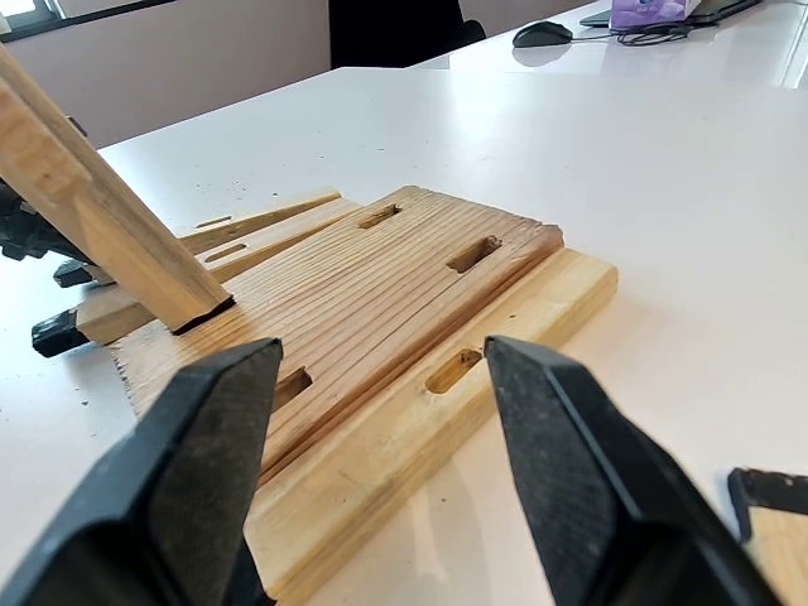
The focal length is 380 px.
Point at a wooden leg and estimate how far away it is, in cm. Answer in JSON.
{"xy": [54, 169], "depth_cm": 15.2}
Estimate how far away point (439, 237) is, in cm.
22.1
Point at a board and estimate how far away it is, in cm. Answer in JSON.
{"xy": [330, 501], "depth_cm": 12.3}
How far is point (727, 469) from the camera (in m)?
0.14
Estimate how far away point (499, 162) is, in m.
0.35
